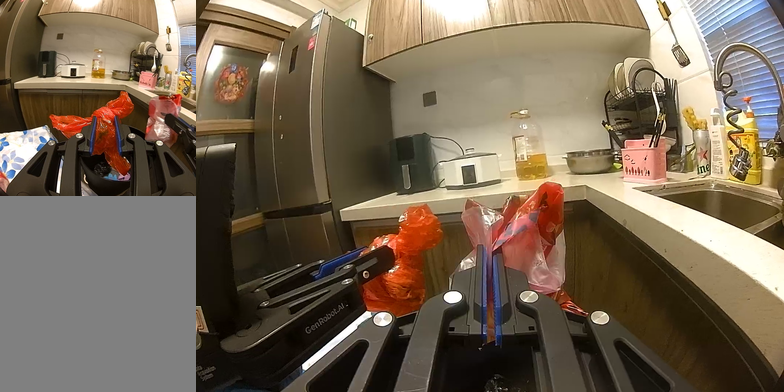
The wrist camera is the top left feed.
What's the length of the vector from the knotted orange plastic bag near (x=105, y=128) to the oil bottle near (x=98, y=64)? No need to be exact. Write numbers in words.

nine hundred sixty-one millimetres

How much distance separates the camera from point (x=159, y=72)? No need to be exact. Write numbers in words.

nine hundred fifty millimetres

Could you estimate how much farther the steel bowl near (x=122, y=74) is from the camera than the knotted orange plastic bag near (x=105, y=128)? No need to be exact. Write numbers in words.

nine hundred thirty millimetres

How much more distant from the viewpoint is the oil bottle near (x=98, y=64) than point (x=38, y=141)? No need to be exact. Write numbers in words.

six hundred ninety-six millimetres

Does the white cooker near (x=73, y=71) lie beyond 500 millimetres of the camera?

yes

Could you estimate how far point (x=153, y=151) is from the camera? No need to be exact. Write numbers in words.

fifty-nine millimetres

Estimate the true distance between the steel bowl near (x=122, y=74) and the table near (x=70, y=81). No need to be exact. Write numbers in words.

six hundred thirty-five millimetres

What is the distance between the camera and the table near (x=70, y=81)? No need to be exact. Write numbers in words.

six hundred seventy-four millimetres

